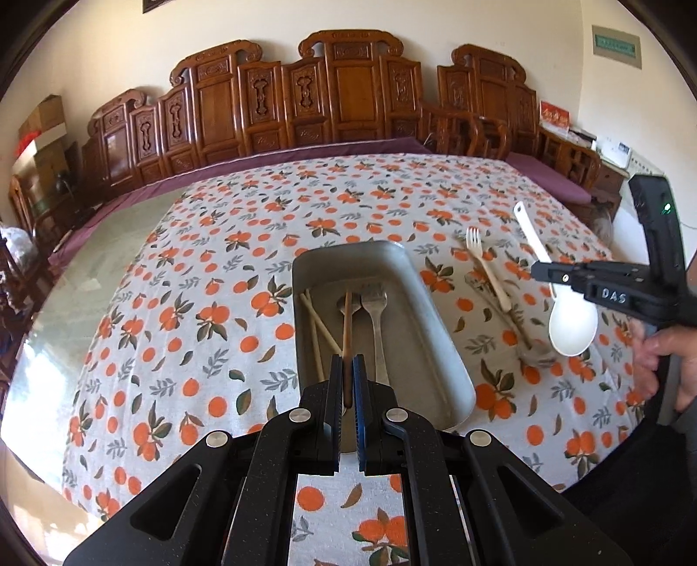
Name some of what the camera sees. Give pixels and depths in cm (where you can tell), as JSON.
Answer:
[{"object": "brown chopstick", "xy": [347, 331]}, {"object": "grey metal tray", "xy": [428, 307], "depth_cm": 23.4}, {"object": "metal fork", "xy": [379, 322], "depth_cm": 26.8}, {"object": "spoon", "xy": [571, 322], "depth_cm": 17.7}]

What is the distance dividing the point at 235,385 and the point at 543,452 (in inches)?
11.92

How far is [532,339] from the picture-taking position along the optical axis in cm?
25.0

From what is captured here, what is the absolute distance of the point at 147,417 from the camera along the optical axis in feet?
0.657

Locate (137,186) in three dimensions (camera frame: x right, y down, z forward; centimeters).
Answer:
(-123.2, -64.1, 111.1)

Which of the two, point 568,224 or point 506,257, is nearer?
point 506,257

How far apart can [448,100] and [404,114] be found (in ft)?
0.912

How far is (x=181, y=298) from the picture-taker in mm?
318

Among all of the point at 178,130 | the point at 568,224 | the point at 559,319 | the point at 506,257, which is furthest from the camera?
the point at 178,130

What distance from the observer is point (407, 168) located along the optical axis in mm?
593

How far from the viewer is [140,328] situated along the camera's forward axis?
28.2 cm

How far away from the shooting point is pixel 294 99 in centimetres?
102.7

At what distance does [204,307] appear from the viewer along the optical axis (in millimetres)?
304

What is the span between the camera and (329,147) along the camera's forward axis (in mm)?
1100

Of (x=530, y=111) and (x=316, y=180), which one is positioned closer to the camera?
(x=316, y=180)

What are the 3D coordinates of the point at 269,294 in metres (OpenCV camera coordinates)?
(-0.095, -0.002, 0.316)

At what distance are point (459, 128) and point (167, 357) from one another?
3.684 ft

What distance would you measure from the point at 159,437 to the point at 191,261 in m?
0.276
